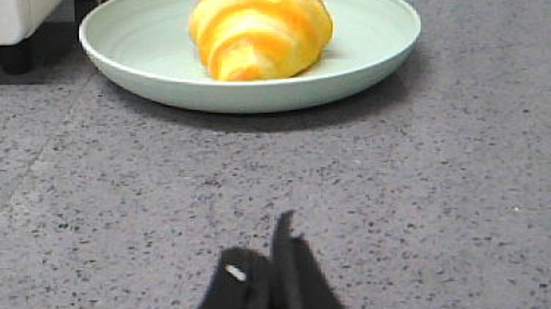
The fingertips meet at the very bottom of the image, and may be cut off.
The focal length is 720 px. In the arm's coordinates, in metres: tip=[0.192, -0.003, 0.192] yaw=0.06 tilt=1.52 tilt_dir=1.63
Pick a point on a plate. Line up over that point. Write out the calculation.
Plate: at (135, 38)
Going straight down, the gripper lands: below the image
Offset right in the image ≈ -0.082 m
Offset up in the image ≈ 0.337 m
Image right, in the arm's axes = (cos(yaw), sin(yaw)) = (cos(0.06), sin(0.06)) = (0.998, 0.060)
Image up, in the arm's axes = (-sin(yaw), cos(yaw)) = (-0.060, 0.998)
Move = offset right × image right + offset up × image up = -0.082 × (0.998, 0.060) + 0.337 × (-0.060, 0.998) = (-0.102, 0.331) m
Goal = tip + move = (0.192, -0.003) + (-0.102, 0.331) = (0.090, 0.328) m
Length of the move = √((-0.102)² + 0.331²) = 0.346 m
Already lined up (within 0.02 m)? 0.346 ≥ 0.02, so no
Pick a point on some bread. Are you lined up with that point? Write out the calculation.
Bread: at (260, 25)
Going straight down, the gripper lands: below the image
Offset right in the image ≈ -0.003 m
Offset up in the image ≈ 0.274 m
Image right, in the arm's axes = (cos(yaw), sin(yaw)) = (cos(0.06), sin(0.06)) = (0.998, 0.060)
Image up, in the arm's axes = (-sin(yaw), cos(yaw)) = (-0.060, 0.998)
Move = offset right × image right + offset up × image up = -0.003 × (0.998, 0.060) + 0.274 × (-0.060, 0.998) = (-0.019, 0.273) m
Goal = tip + move = (0.192, -0.003) + (-0.019, 0.273) = (0.173, 0.270) m
Length of the move = √((-0.019)² + 0.273²) = 0.274 m
Lined up (within 0.02 m)? 0.274 ≥ 0.02, so no
